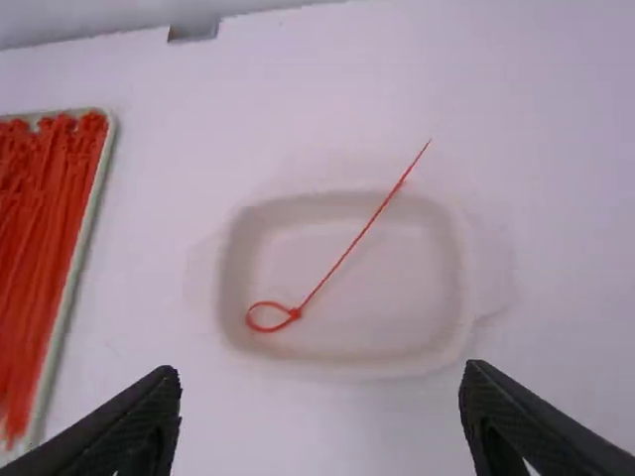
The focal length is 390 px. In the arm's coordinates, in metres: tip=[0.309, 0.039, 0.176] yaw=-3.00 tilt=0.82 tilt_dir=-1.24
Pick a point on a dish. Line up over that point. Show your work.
Dish: pixel (347, 360)
Where the gripper would land: (381, 383)
Offset right in the image ≈ -0.023 m
Offset up in the image ≈ 0.016 m
Image right, in the arm's axes = (cos(yaw), sin(yaw)) = (cos(-3.00), sin(-3.00)) = (-0.990, -0.141)
Image up, in the arm's axes = (-sin(yaw), cos(yaw)) = (0.141, -0.990)
Move = offset right × image right + offset up × image up = -0.023 × (-0.990, -0.141) + 0.016 × (0.141, -0.990) = (0.025, -0.013) m
New position = tip + move = (0.309, 0.039) + (0.025, -0.013) = (0.334, 0.026) m
Distance to move = √(0.025² + (-0.013)²) = 0.028 m
Lined up already (within 0.02 m)? 0.028 ≥ 0.02, so no
